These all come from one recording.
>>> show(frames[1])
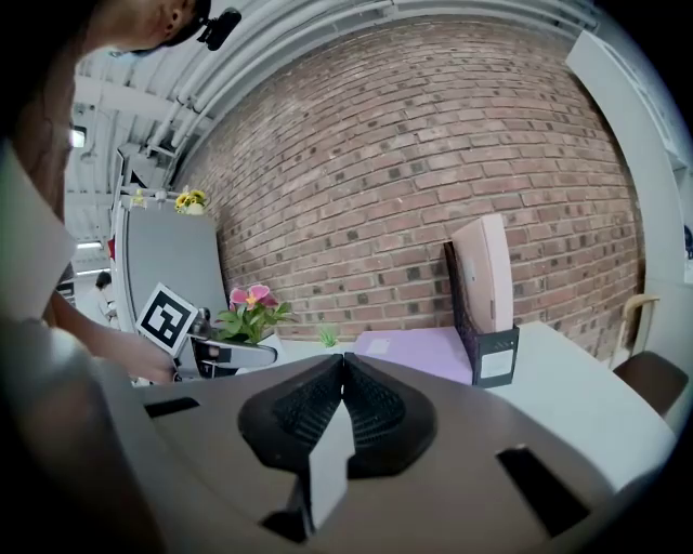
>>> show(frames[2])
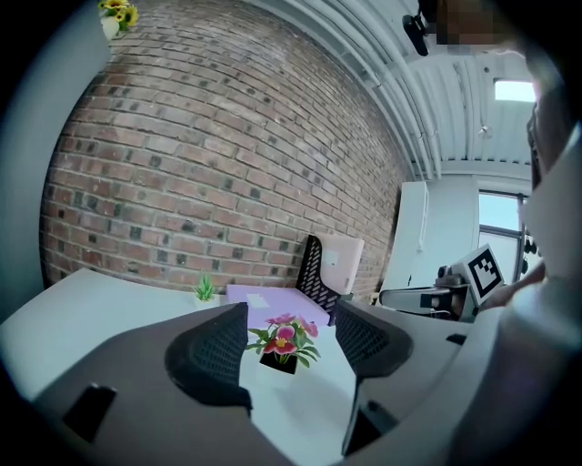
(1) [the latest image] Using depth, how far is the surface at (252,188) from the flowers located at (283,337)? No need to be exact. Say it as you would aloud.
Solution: forty-seven centimetres
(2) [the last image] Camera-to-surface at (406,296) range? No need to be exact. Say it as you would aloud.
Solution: sixteen centimetres
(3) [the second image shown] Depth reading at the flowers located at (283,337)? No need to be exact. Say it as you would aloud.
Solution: nineteen centimetres
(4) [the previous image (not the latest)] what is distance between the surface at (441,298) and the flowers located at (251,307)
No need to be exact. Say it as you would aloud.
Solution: fifty-four centimetres
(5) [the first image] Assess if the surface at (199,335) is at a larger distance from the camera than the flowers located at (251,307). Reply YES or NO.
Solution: NO
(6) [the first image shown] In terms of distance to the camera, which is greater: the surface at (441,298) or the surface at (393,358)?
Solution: the surface at (441,298)
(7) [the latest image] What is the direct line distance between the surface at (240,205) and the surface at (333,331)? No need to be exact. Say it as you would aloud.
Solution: fifty-six centimetres
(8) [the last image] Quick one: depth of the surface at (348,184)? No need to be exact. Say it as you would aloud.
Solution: eighty centimetres
